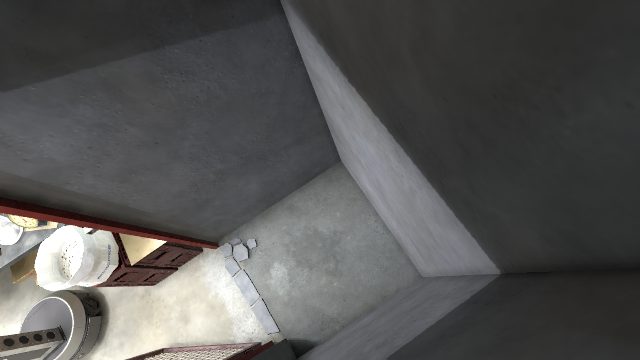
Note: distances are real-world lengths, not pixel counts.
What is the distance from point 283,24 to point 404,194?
768mm

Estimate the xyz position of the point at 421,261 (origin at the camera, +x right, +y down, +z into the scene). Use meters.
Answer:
(0.571, 0.458, 1.816)

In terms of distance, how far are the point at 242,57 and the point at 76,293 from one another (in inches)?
98.99

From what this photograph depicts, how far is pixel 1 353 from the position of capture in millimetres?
1978

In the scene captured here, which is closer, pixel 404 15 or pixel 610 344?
pixel 610 344

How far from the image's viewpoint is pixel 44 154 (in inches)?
43.79

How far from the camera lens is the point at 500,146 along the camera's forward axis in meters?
0.420

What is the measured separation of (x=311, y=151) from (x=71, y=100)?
1.387m

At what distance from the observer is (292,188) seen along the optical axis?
255.0 centimetres

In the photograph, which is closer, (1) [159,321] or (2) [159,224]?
(2) [159,224]

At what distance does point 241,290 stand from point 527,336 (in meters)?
2.379

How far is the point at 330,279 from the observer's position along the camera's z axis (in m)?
2.370

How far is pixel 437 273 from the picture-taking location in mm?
1545

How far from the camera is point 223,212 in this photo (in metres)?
2.240

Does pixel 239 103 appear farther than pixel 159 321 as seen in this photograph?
No

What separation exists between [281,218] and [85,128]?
63.82 inches

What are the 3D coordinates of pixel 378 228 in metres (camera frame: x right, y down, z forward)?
(0.436, 0.362, 2.409)

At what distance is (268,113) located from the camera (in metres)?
1.595

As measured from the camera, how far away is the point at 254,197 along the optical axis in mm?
2309

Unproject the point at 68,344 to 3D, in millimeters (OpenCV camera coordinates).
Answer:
(-1831, 1197, 2352)

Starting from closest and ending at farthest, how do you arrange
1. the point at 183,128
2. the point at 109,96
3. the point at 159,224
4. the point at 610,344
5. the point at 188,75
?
1. the point at 610,344
2. the point at 109,96
3. the point at 188,75
4. the point at 183,128
5. the point at 159,224

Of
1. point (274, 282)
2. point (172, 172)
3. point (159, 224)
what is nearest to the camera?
point (172, 172)

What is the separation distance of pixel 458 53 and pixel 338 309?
86.44 inches
